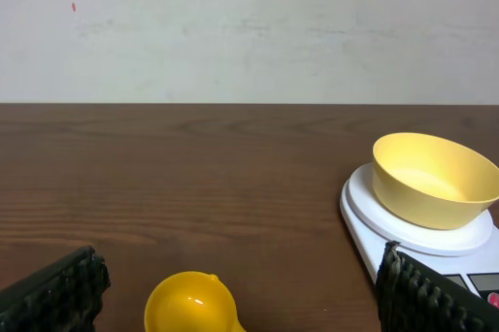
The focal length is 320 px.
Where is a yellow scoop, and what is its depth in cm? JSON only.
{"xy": [190, 304], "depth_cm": 24.2}
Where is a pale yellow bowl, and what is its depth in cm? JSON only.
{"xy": [439, 182], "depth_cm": 34.0}
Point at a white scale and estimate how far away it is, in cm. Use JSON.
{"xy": [471, 253], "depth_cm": 28.4}
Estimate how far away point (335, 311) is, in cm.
25.8
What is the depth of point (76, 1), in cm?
50.0
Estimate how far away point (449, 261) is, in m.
0.278
